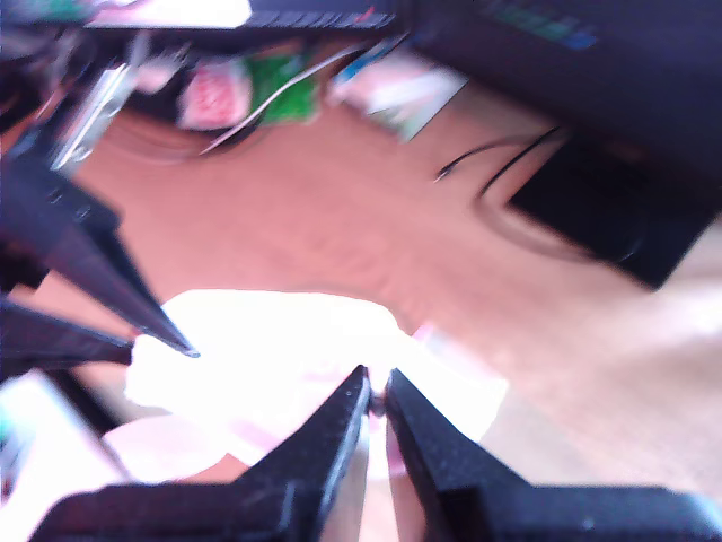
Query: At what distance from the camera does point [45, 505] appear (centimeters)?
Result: Roughly 47.9 cm.
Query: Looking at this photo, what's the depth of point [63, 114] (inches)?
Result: 7.4 in from the camera.
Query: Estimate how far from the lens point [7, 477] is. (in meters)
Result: Roughly 0.493 m.
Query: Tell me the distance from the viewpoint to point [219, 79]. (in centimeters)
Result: That's 73.8 cm.
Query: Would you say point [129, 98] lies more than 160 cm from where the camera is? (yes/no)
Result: No.
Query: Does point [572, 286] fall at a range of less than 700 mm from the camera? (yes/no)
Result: Yes.
